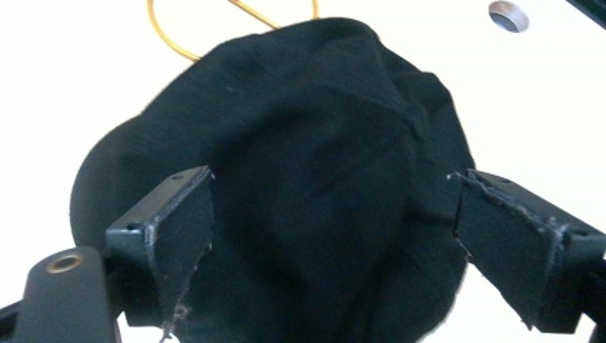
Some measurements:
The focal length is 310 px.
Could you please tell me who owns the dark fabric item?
I'm sorry, but the photo can't show who owns the dark fabric item.

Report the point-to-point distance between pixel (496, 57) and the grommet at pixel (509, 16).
Around 73 mm.

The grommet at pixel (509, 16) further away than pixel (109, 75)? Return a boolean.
True

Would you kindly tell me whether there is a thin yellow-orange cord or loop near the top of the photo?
Yes, there is.

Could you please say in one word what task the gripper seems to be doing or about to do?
Grasping

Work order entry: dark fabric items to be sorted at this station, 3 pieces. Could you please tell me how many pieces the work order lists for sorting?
The work order lists 3 pieces for sorting.

